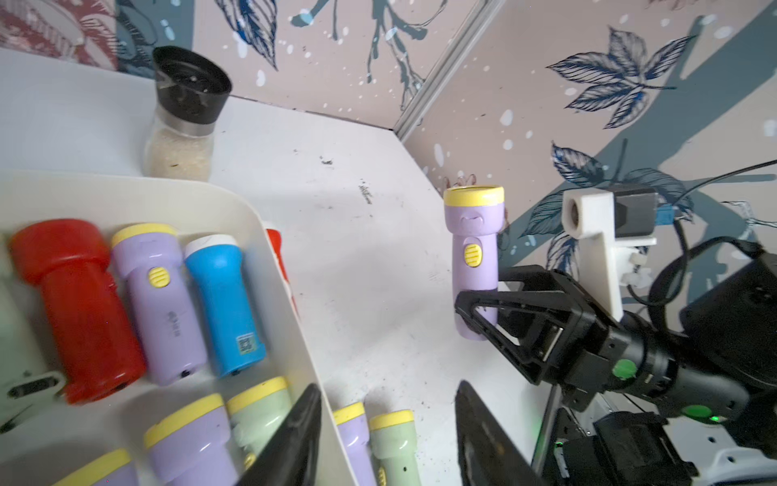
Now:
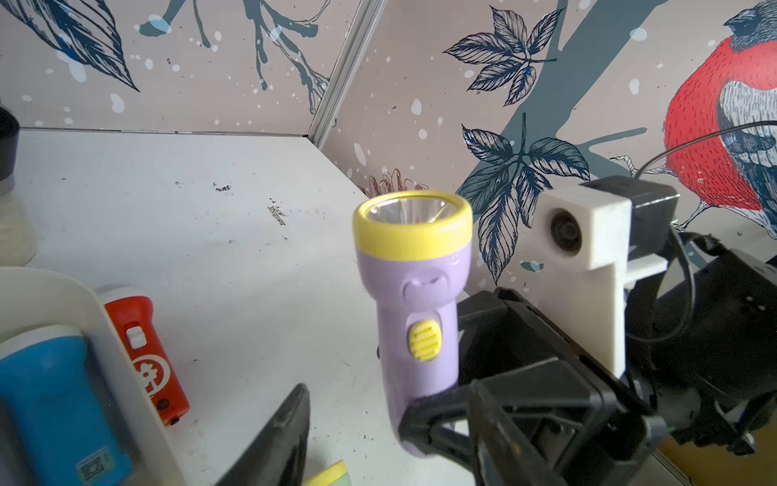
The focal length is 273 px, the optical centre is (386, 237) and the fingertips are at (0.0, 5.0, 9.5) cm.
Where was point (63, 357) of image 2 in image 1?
[232, 260]
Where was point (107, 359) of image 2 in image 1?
[256, 270]
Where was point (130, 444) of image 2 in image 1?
[265, 338]
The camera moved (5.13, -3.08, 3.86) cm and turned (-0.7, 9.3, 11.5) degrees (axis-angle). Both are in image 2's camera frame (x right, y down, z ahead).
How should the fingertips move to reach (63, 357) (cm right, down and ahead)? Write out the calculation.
Match in image 1: (232, 260)
Lens distortion: small
With the camera's turn undone = (232, 260) rotated by (0.7, -9.3, -11.5) degrees = (176, 297)
Disparity in x = 176 − 63 = 113 px
Pixels from centre = 176 − 386 = -210 px
Depth = (focal length × move right − pixels from centre × move ahead) / disparity = (273 × 5.13 − (-210) × 3.86) / 113 = (1400.49 − (-810.6)) / 113 = 2211.09 / 113 = 19.6 cm
Right of the camera ≈ -23.3 cm
Down from the camera ≈ 8.1 cm
From the fingertips = (right, down, depth) − fingertips = (-23.3, 8.1, 19.6) − (0.0, 5.0, 9.5) = (-23.3, 3.1, 10.1) cm
Between the fingers? no
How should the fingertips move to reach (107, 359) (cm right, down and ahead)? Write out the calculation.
Match in image 1: (256, 270)
Lens distortion: small
With the camera's turn undone = (256, 270) rotated by (0.7, -9.3, -11.5) degrees = (207, 302)
Disparity in x = 207 − 107 = 100 px
Pixels from centre = 207 − 386 = -179 px
Depth = (focal length × move right − pixels from centre × move ahead) / disparity = (273 × 5.13 − (-179) × 3.86) / 100 = (1400.49 − (-690.94)) / 100 = 2091.43 / 100 = 20.9 cm
Right of the camera ≈ -21.5 cm
Down from the camera ≈ 8.8 cm
From the fingertips = (right, down, depth) − fingertips = (-21.5, 8.8, 20.9) − (0.0, 5.0, 9.5) = (-21.5, 3.8, 11.4) cm
Between the fingers? no
